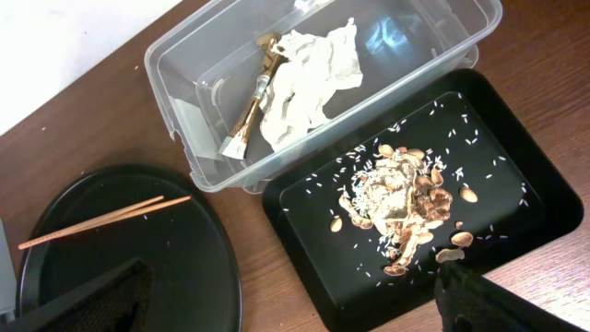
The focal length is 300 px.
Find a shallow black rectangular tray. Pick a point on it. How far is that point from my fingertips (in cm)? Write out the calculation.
Where the fingertips would meet: pixel (291, 275), depth ~ 9.5 cm
Shallow black rectangular tray: pixel (359, 296), depth ~ 34.3 cm
Forward = object depth - fingertip depth = 34.3 - 9.5 = 24.8 cm
Right of the fingertips ~ 7.8 cm
Down from the fingertips ~ 11.6 cm
Straight-line distance = sqrt(forward**2 + right**2 + down**2) = sqrt(24.8**2 + 7.8**2 + 11.6**2) = 28.5 cm
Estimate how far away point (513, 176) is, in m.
0.318
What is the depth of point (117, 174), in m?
0.442
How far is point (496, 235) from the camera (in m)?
0.315
